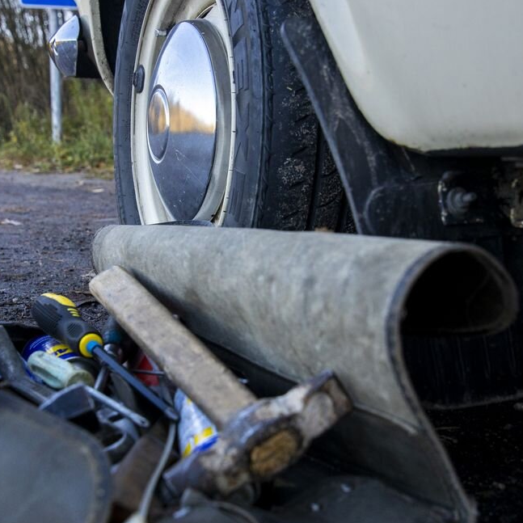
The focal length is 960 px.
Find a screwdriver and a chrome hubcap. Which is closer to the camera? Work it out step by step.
Screwdriver: at (87, 340), depth ≈ 94.7 cm
Chrome hubcap: at (187, 115), depth ≈ 112.2 cm
Depths: 94.7 < 112.2
Closer to the camera: screwdriver
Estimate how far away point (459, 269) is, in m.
0.696
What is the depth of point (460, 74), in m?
0.705
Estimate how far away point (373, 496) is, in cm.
68.8
